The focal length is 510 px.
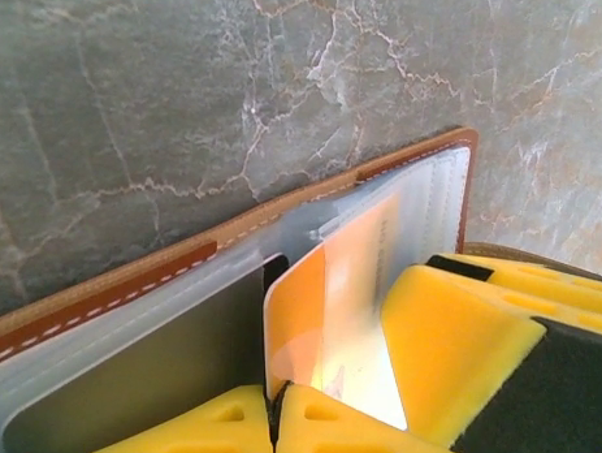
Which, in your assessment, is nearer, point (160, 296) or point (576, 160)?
point (160, 296)

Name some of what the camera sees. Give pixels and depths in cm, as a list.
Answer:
- grey credit card [138,398]: 7.5 cm
- orange credit card [323,307]: 10.6 cm

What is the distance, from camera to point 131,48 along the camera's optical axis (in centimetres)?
6.7

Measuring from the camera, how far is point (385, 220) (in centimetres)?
12.4

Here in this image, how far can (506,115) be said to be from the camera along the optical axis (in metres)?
0.176

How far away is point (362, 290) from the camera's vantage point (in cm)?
12.2

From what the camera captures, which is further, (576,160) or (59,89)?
(576,160)

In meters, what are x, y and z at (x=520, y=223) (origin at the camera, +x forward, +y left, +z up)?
(0.228, -0.095, 0.001)

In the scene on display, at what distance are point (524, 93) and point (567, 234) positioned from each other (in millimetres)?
158

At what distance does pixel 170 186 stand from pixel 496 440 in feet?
0.238

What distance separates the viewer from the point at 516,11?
15.5 cm

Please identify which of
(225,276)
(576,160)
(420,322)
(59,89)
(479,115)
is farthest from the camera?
(576,160)

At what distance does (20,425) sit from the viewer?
6.0 cm

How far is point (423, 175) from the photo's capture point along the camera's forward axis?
0.135m

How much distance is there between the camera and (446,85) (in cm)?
13.7

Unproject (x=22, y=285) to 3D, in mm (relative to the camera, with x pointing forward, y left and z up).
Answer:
(66, 37, -8)
